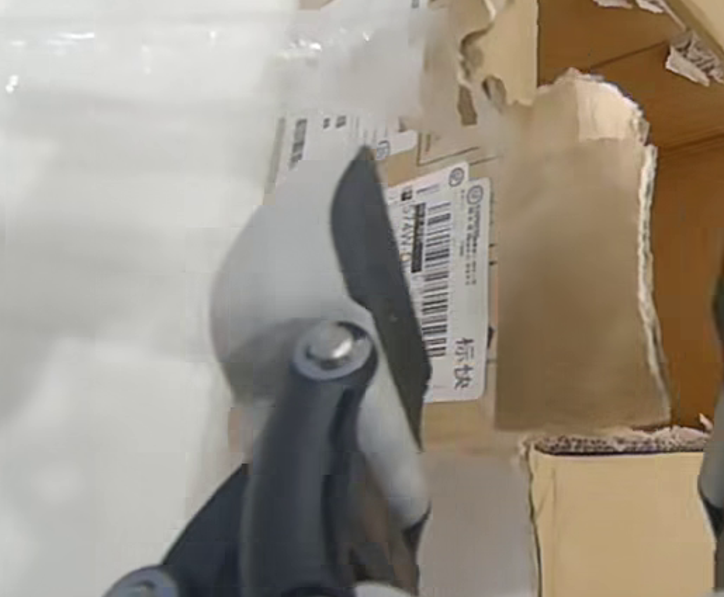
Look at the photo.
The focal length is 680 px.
Looking at point (x=658, y=176) and point (x=468, y=181), what sits nearer the lens is point (x=468, y=181).
The distance between the lens and point (x=686, y=242) is 47 cm.
The camera sees point (x=585, y=44) at a depth of 36 cm.
Point (x=152, y=403) is at a depth of 31 cm.
From where the picture was taken, point (x=90, y=527) is about 29 cm away.
The Euclidean distance from point (x=2, y=239) to point (x=152, y=403) measures 8 cm.
